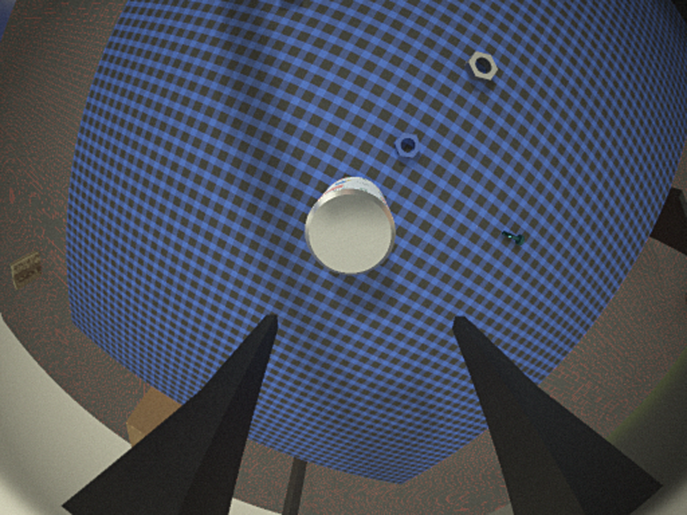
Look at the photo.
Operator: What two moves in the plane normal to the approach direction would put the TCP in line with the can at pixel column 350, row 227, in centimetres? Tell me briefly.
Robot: Adjust 0.8 cm left and 2.1 cm up.
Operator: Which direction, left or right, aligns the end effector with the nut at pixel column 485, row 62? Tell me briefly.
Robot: Right.
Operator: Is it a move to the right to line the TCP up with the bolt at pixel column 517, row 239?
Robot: Yes
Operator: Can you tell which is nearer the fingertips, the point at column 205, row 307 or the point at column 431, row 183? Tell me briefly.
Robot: The nearer one: the point at column 431, row 183.
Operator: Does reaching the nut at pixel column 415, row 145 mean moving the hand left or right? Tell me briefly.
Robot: Confirmed: right.
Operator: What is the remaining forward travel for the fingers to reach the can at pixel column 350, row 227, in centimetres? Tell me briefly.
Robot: Roughly 9.9 cm.
